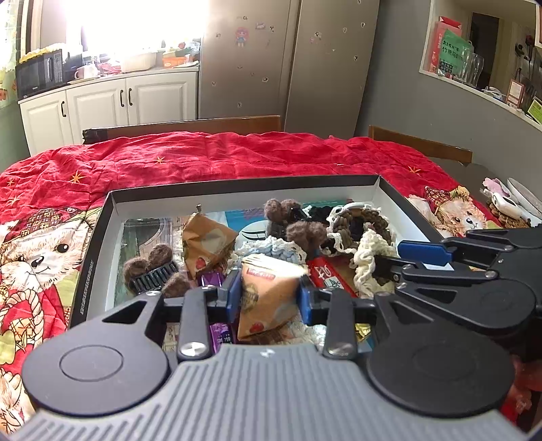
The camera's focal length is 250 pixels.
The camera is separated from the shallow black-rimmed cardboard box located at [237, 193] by 0.257 metres.
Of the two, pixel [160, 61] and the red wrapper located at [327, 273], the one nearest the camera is the red wrapper located at [327, 273].
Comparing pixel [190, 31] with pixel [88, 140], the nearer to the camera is pixel [88, 140].
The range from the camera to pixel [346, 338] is 0.064 metres.
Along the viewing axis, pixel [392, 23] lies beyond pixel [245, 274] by 0.830 metres.
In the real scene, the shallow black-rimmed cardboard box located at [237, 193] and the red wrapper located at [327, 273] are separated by 0.121 metres, point to point.
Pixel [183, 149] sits 0.366 metres from the camera.
